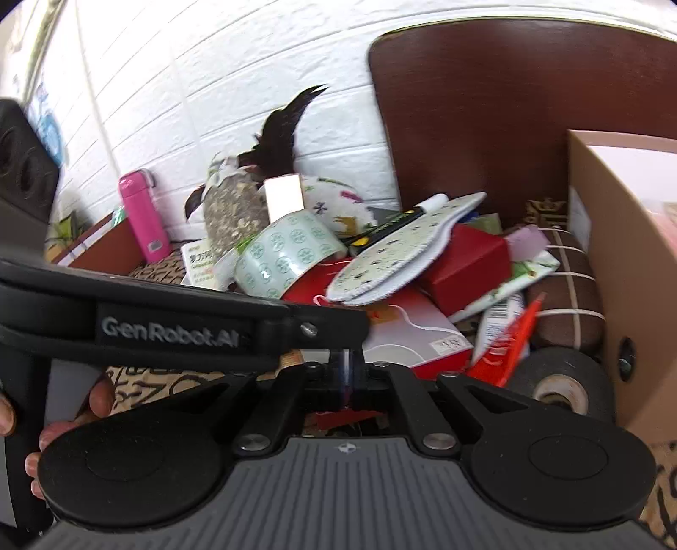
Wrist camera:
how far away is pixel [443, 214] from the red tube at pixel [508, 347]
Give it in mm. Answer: around 150 mm
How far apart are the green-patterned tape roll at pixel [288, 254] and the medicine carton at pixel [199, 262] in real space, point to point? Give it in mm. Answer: around 119 mm
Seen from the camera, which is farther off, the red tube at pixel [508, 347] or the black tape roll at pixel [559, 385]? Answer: the red tube
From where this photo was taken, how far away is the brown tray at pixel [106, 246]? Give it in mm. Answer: around 513 mm
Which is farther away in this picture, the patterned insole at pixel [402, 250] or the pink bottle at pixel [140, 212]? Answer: the pink bottle
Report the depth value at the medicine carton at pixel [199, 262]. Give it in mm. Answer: around 292 mm
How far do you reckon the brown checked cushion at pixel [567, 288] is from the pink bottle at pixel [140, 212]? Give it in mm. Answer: around 694 mm
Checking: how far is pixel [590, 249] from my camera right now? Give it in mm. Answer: around 214 mm
